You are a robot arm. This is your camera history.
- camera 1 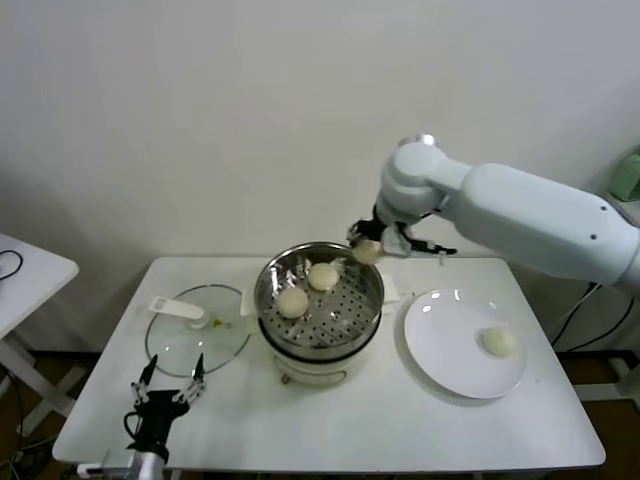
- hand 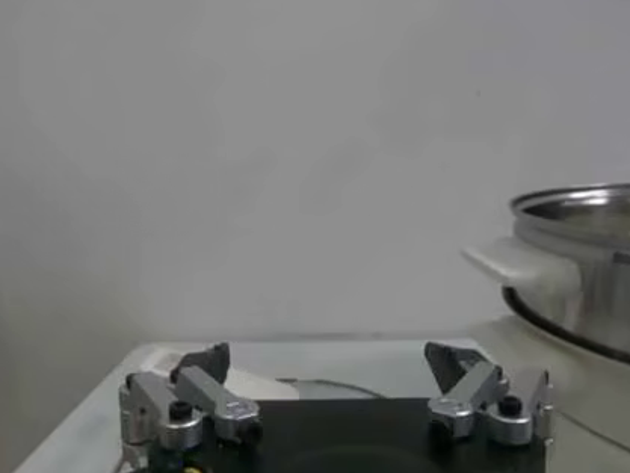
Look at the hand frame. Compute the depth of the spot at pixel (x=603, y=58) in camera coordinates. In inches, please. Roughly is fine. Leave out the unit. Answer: 24
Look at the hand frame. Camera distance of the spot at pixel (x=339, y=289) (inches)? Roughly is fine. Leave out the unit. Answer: 27
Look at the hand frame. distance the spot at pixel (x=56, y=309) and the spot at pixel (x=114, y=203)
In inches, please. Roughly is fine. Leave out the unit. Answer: 7
